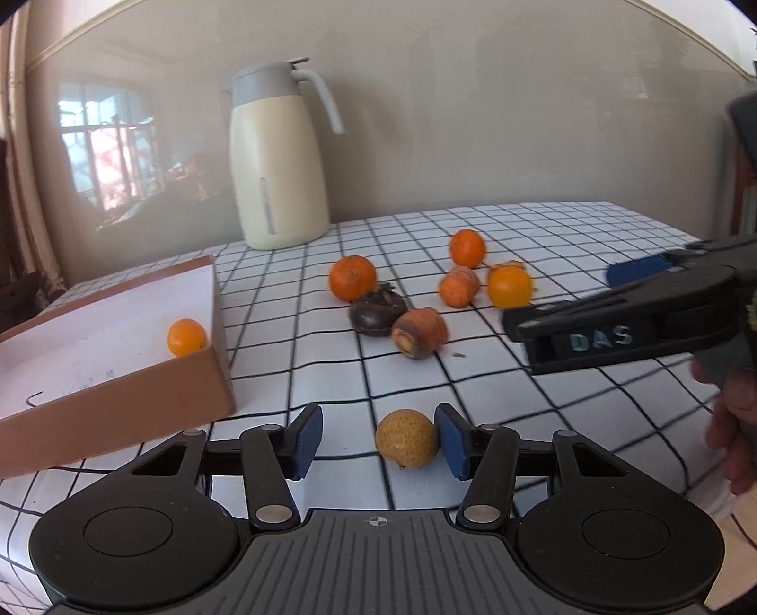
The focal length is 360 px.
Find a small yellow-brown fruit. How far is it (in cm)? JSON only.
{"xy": [406, 438], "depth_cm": 13.9}
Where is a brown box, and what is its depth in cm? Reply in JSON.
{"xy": [142, 379], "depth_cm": 15.7}
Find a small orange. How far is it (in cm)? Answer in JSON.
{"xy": [187, 337], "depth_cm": 23.6}
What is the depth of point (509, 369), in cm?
20.4
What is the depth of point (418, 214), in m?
0.573
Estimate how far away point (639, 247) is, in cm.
37.1
